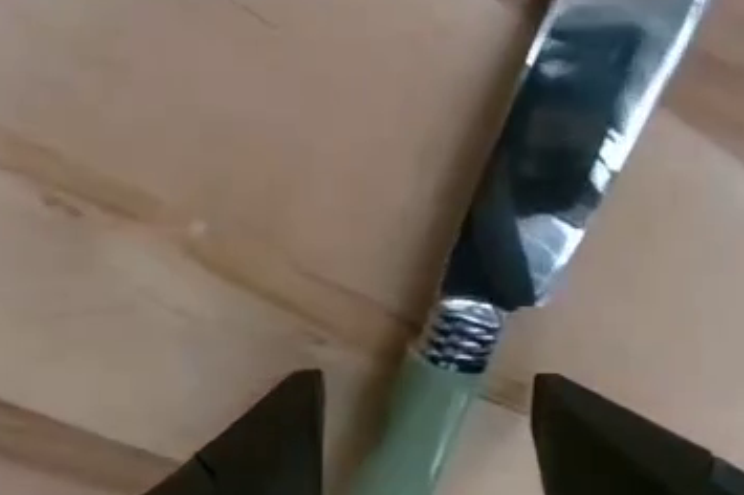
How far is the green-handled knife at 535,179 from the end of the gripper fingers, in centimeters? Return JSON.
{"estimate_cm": 3.9}

